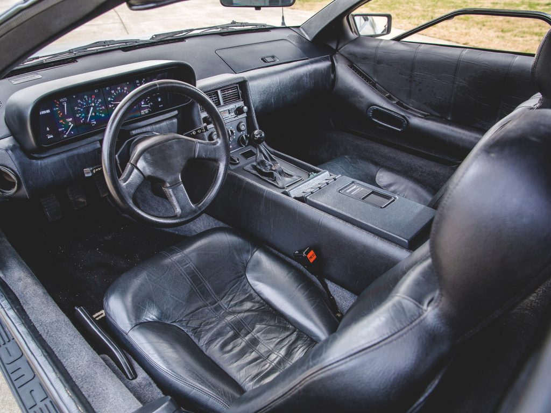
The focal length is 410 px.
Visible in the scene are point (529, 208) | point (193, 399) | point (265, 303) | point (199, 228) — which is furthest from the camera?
point (199, 228)

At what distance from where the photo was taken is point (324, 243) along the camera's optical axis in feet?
5.25

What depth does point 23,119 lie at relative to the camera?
1431 mm

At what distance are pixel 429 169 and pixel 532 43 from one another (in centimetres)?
86

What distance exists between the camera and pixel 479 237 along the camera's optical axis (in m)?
0.56

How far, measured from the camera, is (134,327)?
137 centimetres

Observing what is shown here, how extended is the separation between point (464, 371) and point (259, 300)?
94 centimetres

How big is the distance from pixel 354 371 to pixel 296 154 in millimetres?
2501

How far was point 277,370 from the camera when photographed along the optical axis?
129 centimetres

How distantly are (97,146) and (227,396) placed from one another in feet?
3.80

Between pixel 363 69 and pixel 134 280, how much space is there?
6.73 ft

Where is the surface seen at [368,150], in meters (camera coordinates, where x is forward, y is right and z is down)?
(2.81, 0.63, -0.38)

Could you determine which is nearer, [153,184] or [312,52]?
[153,184]

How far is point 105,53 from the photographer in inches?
83.4

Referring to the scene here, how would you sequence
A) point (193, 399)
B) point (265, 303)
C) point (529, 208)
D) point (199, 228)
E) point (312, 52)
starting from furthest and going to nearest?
point (312, 52) → point (199, 228) → point (265, 303) → point (193, 399) → point (529, 208)

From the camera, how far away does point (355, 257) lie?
4.97 feet

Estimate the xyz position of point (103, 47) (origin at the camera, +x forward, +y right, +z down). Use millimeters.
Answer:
(2135, -889, -822)

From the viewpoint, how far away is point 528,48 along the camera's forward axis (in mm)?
2223

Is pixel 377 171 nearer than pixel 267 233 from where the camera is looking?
No

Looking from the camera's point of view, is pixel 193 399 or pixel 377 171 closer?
pixel 193 399

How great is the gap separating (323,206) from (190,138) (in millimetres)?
573

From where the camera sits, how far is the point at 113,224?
2342 mm

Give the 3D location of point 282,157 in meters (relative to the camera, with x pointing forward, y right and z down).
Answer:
(2.14, 0.04, -0.25)
